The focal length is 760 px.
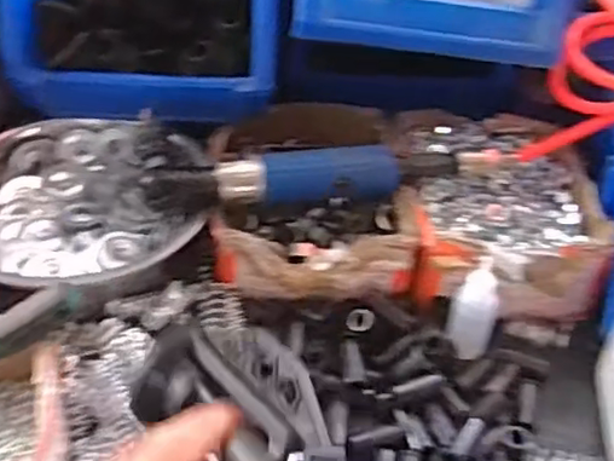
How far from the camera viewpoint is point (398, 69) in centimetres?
66.4

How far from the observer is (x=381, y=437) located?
47.9cm

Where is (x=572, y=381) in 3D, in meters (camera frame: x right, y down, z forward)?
(0.178, 0.099, 0.537)

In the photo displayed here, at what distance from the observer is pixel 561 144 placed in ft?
1.92

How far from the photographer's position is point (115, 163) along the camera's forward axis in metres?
0.57

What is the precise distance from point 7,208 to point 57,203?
0.03 m

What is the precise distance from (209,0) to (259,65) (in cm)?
10.6

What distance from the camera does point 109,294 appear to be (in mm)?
488

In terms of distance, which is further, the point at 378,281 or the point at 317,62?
the point at 317,62

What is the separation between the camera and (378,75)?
2.186 feet

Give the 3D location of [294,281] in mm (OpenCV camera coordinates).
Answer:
(-9, 31, 506)

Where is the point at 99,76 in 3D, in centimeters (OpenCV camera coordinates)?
(-15.2, -11.3, 54.5)

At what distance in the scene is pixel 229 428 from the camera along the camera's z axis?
0.932ft

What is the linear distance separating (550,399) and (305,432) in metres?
0.32

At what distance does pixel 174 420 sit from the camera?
28.4cm

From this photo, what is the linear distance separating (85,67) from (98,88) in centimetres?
2.0

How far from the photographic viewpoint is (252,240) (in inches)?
19.56

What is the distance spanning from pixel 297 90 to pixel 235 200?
0.19 m

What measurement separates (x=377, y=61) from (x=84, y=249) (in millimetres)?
303
